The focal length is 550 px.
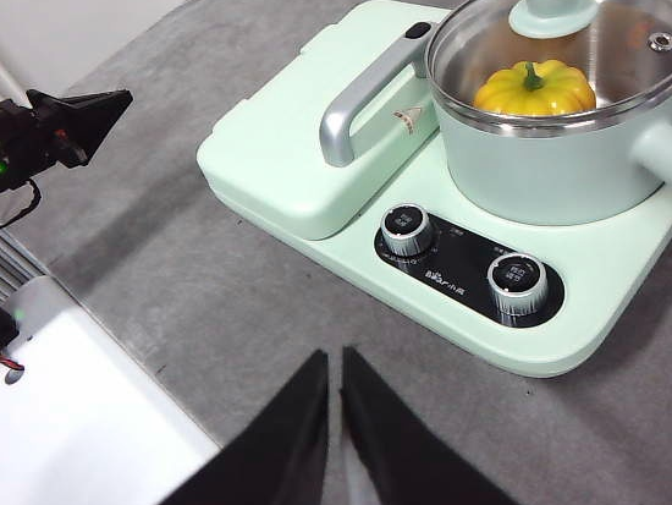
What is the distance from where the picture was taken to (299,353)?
425 millimetres

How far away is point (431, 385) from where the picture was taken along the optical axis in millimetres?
378

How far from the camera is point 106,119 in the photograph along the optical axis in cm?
48.1

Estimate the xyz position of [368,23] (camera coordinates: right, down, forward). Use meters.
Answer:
(0.031, -0.216, 0.516)

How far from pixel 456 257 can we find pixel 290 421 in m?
0.29

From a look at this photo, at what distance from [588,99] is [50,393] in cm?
47.8

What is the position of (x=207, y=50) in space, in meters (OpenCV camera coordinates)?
(-0.182, -0.285, 0.770)

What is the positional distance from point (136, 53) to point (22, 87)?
61.6cm

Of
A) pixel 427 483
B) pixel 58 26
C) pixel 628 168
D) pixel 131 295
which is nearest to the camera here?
pixel 427 483

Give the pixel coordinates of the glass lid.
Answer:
[561,36]

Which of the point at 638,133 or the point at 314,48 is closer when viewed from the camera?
the point at 638,133

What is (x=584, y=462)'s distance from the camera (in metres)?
0.32

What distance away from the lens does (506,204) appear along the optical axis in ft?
1.19

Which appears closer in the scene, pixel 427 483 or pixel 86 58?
pixel 427 483

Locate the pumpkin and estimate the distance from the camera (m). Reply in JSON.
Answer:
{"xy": [533, 89], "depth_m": 0.367}

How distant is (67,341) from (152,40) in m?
0.53

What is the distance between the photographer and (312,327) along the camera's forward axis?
0.44 metres

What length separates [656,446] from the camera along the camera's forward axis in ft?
1.04

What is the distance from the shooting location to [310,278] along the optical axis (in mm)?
467

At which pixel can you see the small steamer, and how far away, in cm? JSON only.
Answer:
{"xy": [567, 152], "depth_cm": 30.7}
